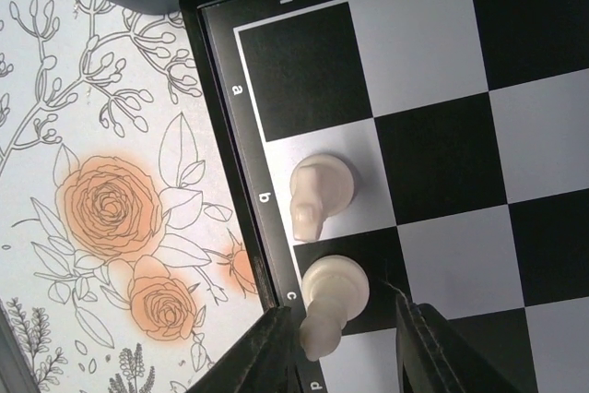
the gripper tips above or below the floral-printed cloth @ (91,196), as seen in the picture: below
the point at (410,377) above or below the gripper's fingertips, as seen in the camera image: below
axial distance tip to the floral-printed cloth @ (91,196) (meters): 0.053
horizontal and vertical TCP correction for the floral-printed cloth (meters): left by 0.095, then up by 0.008
